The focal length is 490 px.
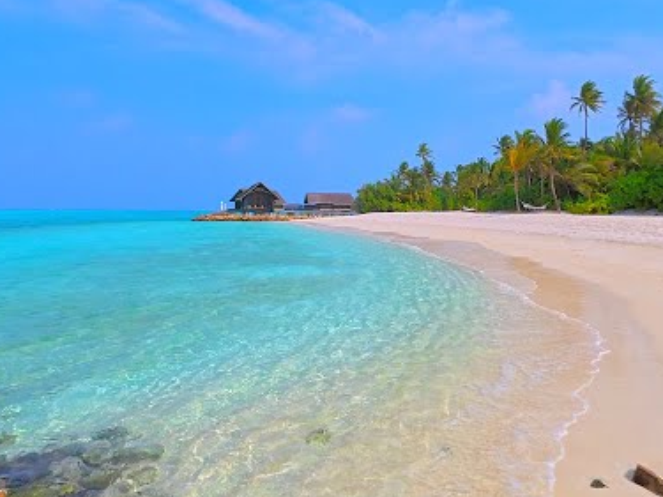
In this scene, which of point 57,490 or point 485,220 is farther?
point 485,220

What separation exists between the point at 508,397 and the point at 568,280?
810 cm

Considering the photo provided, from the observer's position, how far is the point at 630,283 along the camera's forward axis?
10.8 meters

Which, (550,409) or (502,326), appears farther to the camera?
(502,326)

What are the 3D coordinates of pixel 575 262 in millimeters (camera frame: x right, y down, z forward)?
(7515, 403, 15003)

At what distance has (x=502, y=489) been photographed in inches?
141

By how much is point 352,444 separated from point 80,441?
255cm

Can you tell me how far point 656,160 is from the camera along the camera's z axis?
3131 centimetres

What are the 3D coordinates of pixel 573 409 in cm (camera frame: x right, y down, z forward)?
(229, 150, 476)

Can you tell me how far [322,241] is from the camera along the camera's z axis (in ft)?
105

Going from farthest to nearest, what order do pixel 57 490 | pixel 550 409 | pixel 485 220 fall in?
pixel 485 220, pixel 550 409, pixel 57 490

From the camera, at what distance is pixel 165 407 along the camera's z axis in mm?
5615

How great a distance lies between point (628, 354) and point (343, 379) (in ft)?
11.8

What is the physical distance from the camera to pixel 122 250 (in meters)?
27.2

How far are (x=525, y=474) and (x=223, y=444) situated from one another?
255 cm

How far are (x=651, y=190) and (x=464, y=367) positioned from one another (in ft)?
95.6

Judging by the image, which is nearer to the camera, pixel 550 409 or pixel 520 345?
pixel 550 409

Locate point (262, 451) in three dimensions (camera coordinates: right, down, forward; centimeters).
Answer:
(-59, 173, 447)

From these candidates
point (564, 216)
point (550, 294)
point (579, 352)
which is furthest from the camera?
point (564, 216)

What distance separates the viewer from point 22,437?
5.01 metres

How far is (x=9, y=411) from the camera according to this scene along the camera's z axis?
569 centimetres

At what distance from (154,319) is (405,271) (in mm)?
8497

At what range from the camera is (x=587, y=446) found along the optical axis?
4045mm
